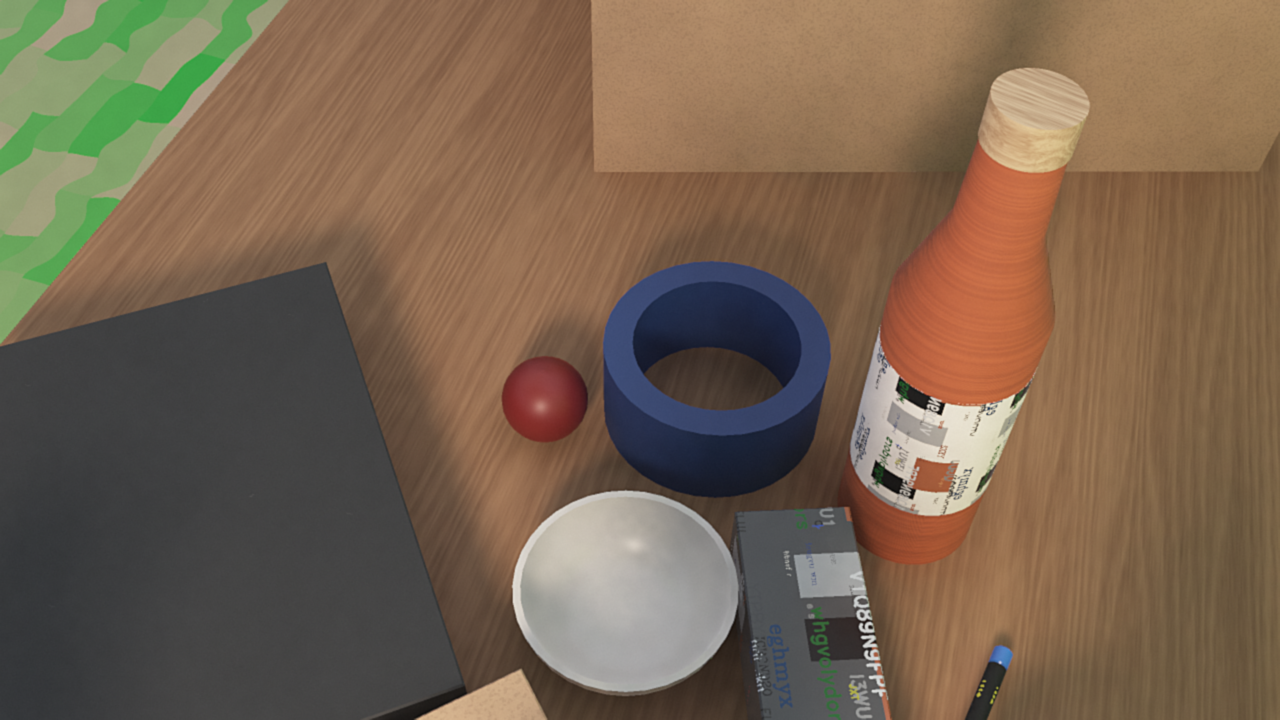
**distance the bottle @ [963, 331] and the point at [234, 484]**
29.6 cm.

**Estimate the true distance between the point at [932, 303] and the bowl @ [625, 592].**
18.5 cm.

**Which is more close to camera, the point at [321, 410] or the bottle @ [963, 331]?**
The bottle @ [963, 331].

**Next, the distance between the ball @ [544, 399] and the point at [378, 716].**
16.1 cm.

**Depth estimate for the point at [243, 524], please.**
49.4 cm.

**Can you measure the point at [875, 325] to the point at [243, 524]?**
32.0 cm.

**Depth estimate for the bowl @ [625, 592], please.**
52.3 cm.

